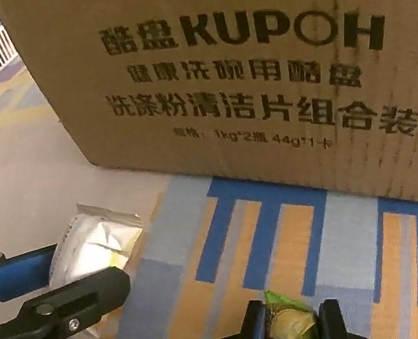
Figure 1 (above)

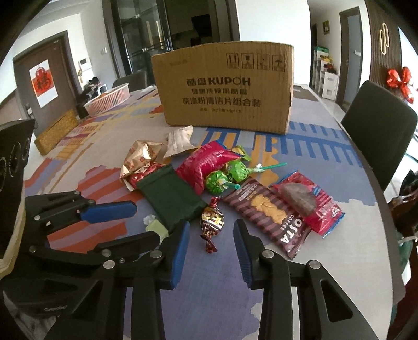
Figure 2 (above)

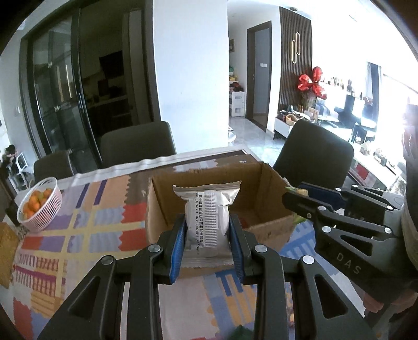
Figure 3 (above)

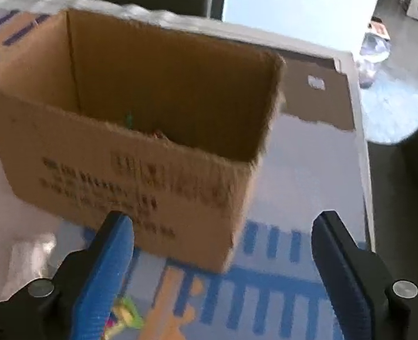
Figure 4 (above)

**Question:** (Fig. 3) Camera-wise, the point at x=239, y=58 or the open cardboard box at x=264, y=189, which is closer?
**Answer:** the open cardboard box at x=264, y=189

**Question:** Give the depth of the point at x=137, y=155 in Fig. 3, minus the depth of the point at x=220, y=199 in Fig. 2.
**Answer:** 53.1 cm

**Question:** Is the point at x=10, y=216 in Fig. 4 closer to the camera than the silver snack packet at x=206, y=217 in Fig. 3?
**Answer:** no

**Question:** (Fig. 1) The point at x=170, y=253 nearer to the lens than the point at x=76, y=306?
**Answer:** no

